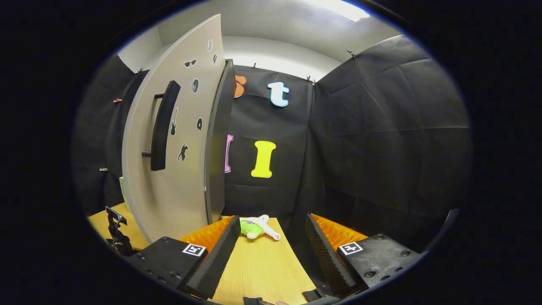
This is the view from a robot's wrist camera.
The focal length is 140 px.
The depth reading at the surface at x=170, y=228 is 6.7 in.
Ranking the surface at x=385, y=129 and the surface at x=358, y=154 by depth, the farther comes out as the surface at x=358, y=154.
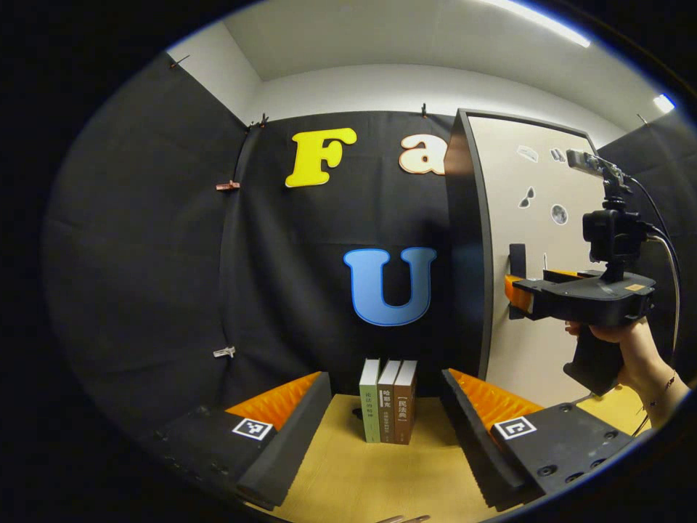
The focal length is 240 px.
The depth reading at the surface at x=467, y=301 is 19.2 in.
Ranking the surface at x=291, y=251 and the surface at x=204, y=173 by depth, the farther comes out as the surface at x=291, y=251.
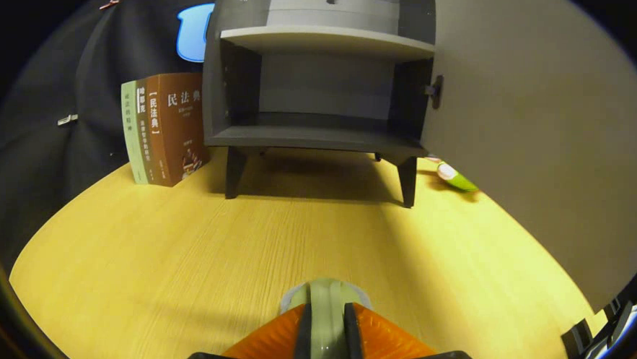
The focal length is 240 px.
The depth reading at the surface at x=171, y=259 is 9.3 in.
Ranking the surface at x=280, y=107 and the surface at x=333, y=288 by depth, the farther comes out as the surface at x=280, y=107.
